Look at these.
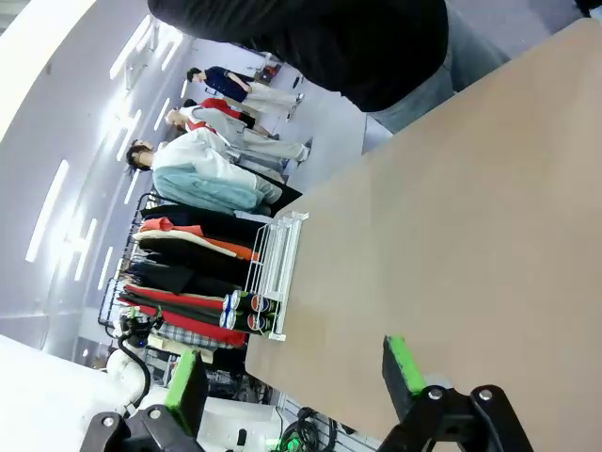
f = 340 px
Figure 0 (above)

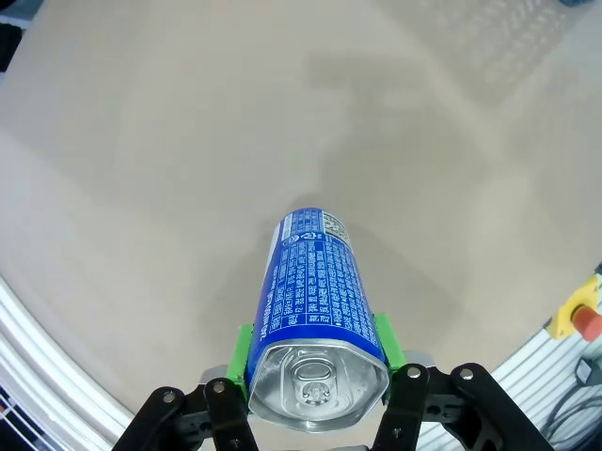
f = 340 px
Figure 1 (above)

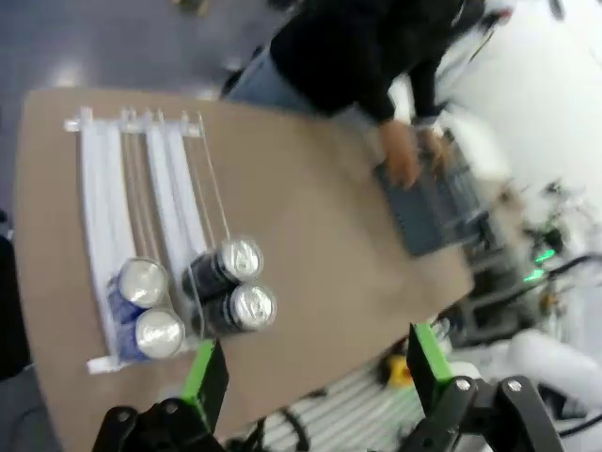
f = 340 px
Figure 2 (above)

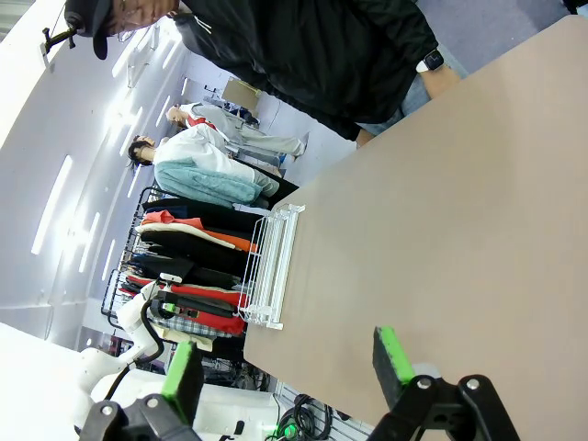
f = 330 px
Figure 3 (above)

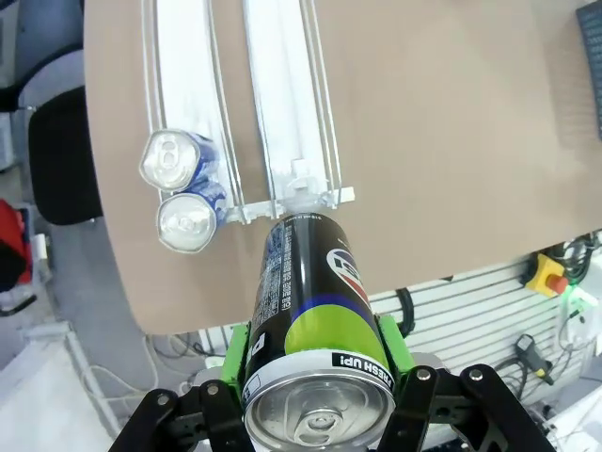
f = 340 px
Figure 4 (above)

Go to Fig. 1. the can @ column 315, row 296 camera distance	13.0 cm.
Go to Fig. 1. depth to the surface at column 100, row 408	34.7 cm.
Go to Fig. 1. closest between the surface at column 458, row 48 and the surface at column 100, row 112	The surface at column 458, row 48.
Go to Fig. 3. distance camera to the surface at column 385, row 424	8.2 cm.
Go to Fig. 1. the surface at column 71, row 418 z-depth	36.9 cm.
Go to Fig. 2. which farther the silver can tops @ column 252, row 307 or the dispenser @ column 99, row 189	The dispenser.
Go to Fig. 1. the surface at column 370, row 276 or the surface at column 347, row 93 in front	The surface at column 347, row 93.
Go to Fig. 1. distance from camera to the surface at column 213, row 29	21.7 cm.
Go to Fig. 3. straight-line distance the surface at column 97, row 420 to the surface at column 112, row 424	0.5 cm.
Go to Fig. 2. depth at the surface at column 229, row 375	47.7 cm.
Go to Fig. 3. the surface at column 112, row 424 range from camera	8.2 cm.
